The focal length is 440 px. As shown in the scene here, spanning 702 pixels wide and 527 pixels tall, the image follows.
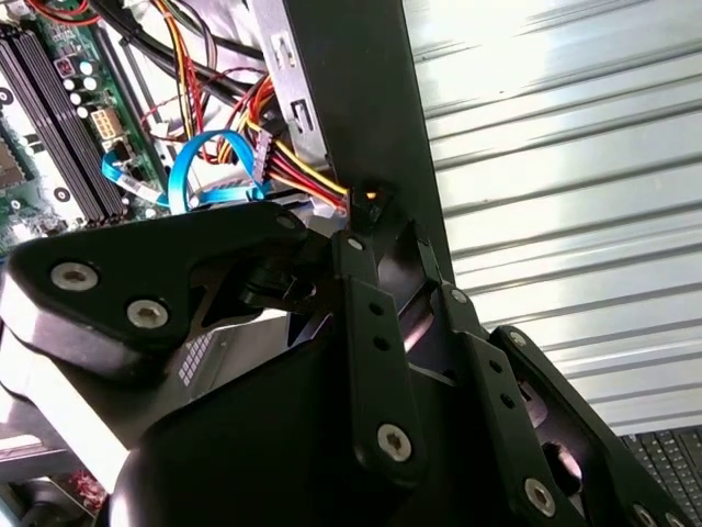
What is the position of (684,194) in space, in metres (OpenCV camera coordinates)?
(0.264, -0.052, 0.338)

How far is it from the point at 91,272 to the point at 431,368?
0.08m

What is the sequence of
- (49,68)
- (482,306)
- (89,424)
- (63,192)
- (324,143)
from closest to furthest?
1. (89,424)
2. (324,143)
3. (49,68)
4. (63,192)
5. (482,306)

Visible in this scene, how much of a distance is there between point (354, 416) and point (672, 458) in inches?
27.54

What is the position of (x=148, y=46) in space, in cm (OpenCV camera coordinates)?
(-11.8, -12.6, 25.2)

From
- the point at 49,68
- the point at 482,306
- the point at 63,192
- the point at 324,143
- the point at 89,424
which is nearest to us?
the point at 89,424

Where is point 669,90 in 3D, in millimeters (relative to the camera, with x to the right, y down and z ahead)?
(226, -120, 303)

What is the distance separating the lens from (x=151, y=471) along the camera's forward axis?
0.05m

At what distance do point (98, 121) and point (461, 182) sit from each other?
268mm

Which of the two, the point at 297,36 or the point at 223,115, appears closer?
the point at 297,36

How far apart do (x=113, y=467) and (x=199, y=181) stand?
0.31 metres

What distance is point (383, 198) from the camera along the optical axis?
0.16 metres

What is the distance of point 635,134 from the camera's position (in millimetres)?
318

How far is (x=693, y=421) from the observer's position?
45.1 cm

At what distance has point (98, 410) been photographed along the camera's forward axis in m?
0.06

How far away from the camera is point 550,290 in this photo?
384 mm

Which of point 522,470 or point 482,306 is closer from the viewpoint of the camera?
point 522,470

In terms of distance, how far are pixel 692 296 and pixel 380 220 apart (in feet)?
1.22

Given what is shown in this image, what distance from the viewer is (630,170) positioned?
1.083ft

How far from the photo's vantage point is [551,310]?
15.53 inches

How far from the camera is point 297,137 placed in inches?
6.31

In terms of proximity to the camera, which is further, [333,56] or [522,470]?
[333,56]

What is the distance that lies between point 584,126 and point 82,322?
0.35 m
